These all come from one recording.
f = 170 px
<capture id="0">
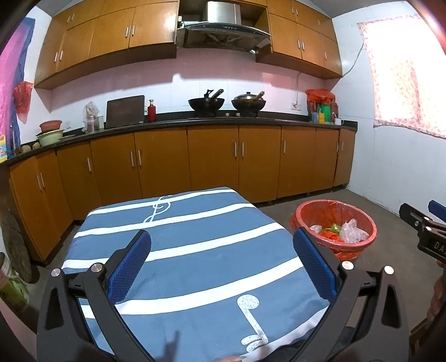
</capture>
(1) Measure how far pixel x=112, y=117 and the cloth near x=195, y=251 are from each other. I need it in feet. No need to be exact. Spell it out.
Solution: Five feet
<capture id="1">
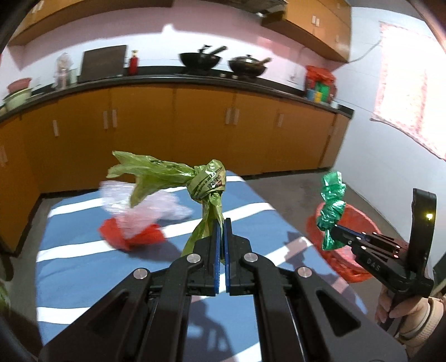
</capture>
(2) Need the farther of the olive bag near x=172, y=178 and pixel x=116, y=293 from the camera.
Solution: The olive bag near x=172, y=178
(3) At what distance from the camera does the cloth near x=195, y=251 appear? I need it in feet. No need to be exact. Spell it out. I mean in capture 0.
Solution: One foot
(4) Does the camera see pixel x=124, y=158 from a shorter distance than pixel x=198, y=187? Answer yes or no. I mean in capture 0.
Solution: Yes
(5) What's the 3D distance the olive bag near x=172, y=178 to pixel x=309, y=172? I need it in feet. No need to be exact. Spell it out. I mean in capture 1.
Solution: Six feet
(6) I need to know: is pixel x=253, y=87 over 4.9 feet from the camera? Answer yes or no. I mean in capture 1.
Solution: No
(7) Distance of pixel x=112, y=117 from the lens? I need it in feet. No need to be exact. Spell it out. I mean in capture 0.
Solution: Four feet
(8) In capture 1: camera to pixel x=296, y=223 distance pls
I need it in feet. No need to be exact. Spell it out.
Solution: Four feet
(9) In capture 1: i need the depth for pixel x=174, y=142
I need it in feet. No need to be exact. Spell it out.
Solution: Three feet
